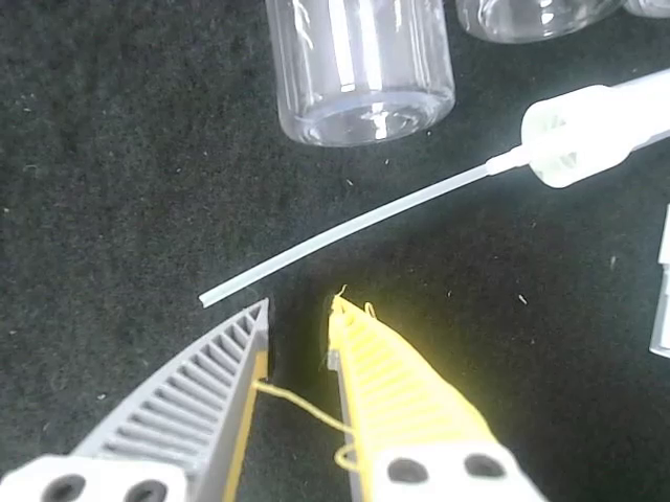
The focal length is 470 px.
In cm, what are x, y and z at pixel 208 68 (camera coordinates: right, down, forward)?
(-3.2, -5.0, 13.6)

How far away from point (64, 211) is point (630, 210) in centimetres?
15.9

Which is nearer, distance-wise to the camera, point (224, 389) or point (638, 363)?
point (224, 389)

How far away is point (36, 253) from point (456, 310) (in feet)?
0.389

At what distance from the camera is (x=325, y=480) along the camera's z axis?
13.1 centimetres

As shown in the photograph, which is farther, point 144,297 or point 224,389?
point 144,297

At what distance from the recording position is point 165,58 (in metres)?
0.136

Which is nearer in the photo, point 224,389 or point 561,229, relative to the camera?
point 224,389

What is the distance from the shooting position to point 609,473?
13.1 centimetres

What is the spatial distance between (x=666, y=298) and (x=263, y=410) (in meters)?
0.115

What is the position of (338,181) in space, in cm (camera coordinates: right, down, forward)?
(0.4, -1.8, 13.4)

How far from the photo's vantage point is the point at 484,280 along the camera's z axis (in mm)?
133

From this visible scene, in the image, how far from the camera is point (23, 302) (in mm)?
134

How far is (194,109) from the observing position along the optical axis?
0.444ft

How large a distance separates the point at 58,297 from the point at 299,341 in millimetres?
69

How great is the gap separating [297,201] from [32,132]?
0.078m

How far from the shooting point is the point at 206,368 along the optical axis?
10.0 cm

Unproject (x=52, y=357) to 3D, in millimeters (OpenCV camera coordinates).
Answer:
(-75, 31, 133)

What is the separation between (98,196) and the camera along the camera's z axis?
13.5 centimetres

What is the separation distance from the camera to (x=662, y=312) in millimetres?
132
